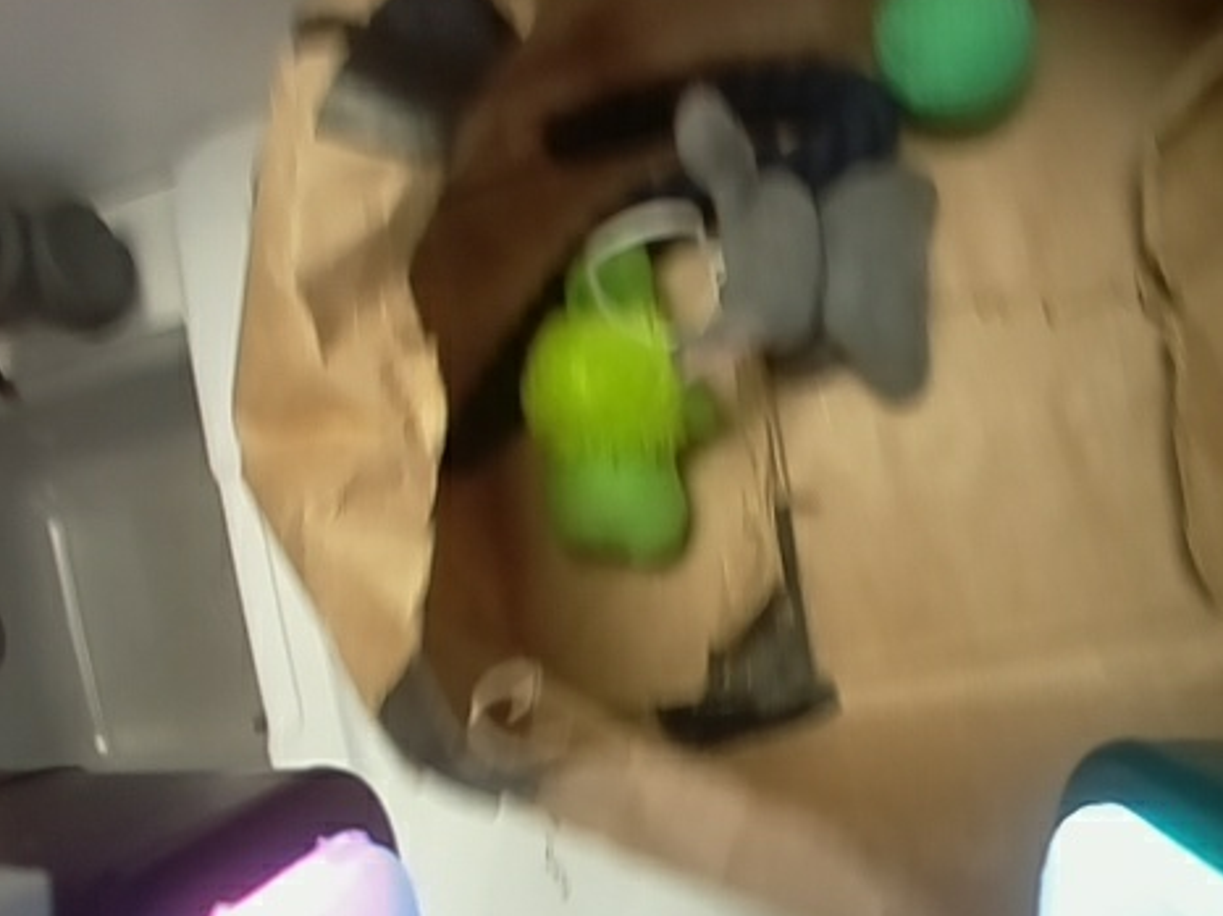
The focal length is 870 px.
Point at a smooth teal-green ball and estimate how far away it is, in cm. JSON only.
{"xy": [956, 35], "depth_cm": 21.0}
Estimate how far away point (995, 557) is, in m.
0.23
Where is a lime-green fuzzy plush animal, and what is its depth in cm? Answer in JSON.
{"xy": [607, 418], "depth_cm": 20.0}
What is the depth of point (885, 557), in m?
0.23
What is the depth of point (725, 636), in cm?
23.1
